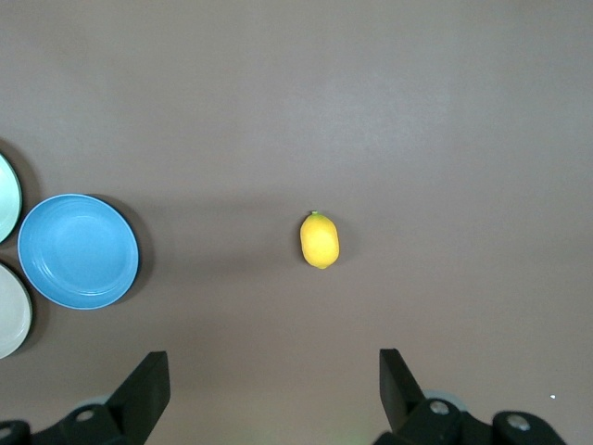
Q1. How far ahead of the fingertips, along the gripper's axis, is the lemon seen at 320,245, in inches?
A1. 15.0 in

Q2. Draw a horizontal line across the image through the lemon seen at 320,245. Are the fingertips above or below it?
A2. Below

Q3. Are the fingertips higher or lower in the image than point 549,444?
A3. Higher

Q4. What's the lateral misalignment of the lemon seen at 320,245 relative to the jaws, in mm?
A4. Right by 47 mm

